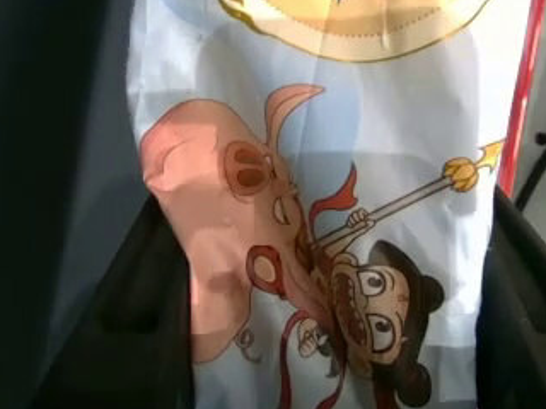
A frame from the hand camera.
point [543, 150] camera distance:
1.093 m.
estimated depth of point [7, 91]:
0.260 m.
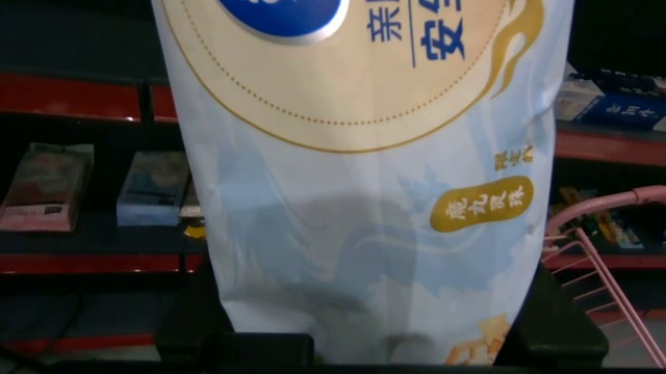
point [152, 249] camera distance:
0.692 m.
estimated depth of point [35, 349]:
0.923 m.
